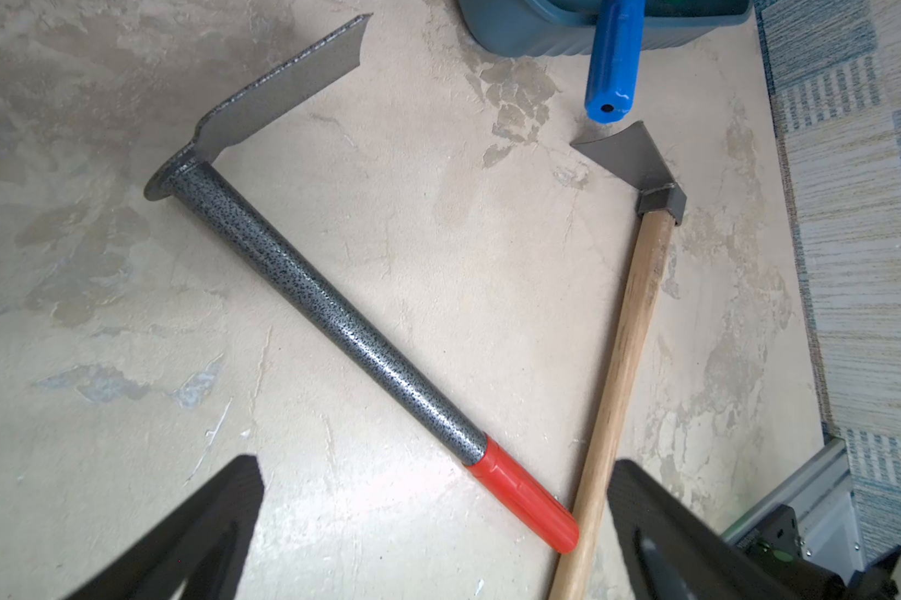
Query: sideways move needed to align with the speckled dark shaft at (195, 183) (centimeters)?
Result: That's 11.3 centimeters to the left.
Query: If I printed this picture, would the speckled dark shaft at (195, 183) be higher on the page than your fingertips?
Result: Yes.
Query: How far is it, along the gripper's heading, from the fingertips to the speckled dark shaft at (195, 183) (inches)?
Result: 4.2 inches along the approach axis.
